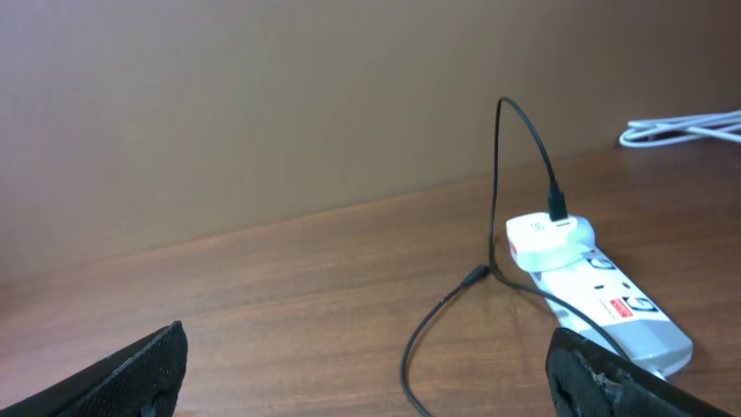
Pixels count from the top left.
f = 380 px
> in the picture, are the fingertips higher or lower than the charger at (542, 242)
lower
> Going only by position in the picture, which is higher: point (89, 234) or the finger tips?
point (89, 234)
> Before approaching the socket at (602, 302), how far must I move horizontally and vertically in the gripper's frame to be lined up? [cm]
18.2 cm to the right, 11.6 cm down
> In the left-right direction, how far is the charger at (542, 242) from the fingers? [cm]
15.2 cm to the right
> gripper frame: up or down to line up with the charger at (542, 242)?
down
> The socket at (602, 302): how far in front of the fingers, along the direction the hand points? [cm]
16.2 cm
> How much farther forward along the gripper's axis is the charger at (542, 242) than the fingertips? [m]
0.214 m
